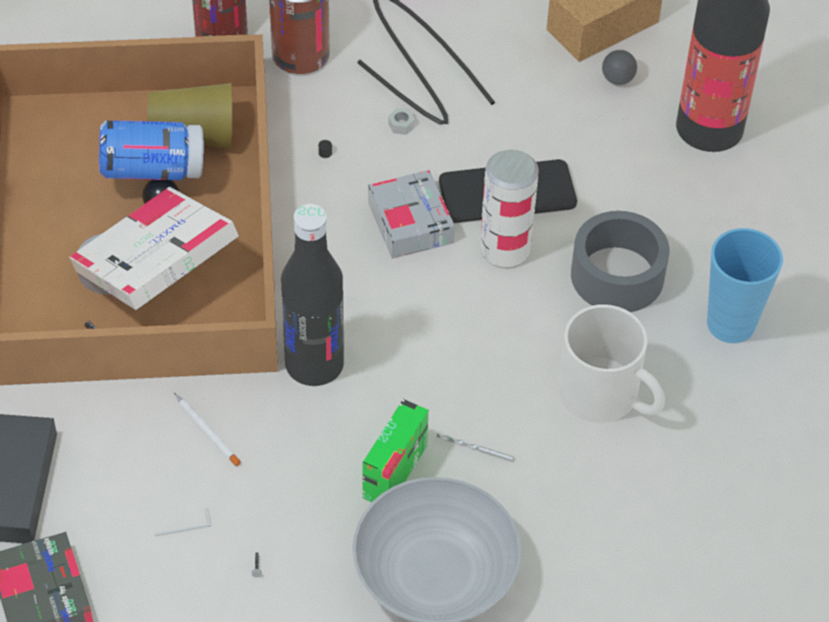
Prompt: Depth of the nut seen at (x=401, y=126) from the viewer, in m?
Response: 2.30 m.

Prompt: depth of pixel (x=54, y=96)
[m]
Response: 2.33 m.

Prompt: How far away does the pen seen at (x=208, y=431) sit from the point where this was shot, in m?
Response: 2.06 m.

Prompt: Is the can seen at (x=509, y=207) out past 0.9 m from the camera? Write 1 for yes and 0 for no.
Response: 1

Prompt: Tell me if pixel (x=244, y=60) is farther away than pixel (x=121, y=528). Write 1 for yes and 0 for no.
Response: 1

Prompt: The box seen at (x=153, y=247) is how far from the camera, in m?
Response: 2.11 m.

Prompt: Tell me the distance from the camera to pixel (x=153, y=136). [m]
Response: 2.17 m.

Prompt: Depth of pixel (x=37, y=606) from the viewer, in m?
Response: 1.92 m.

